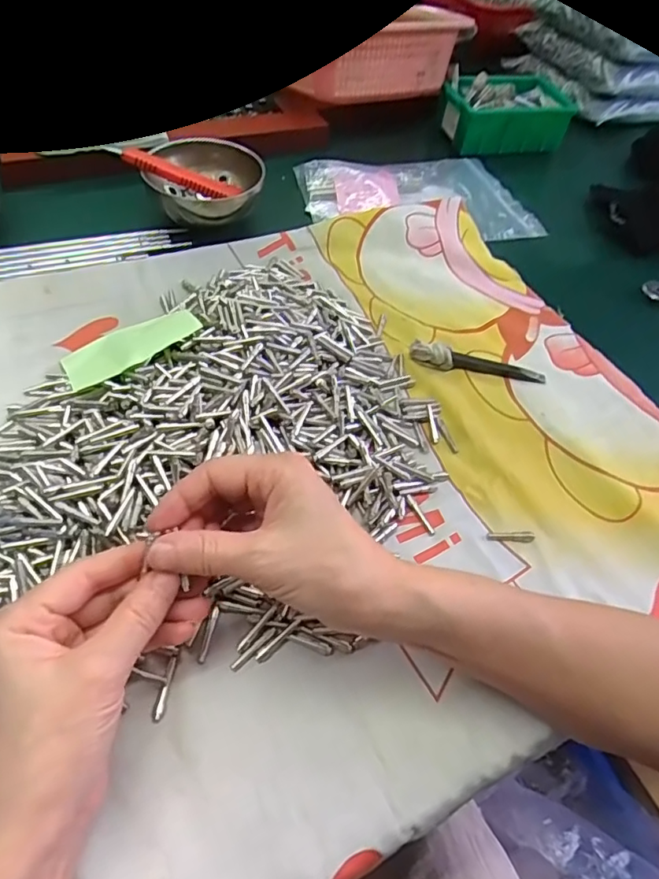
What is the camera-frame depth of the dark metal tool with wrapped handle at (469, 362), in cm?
43.2
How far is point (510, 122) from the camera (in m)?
0.649
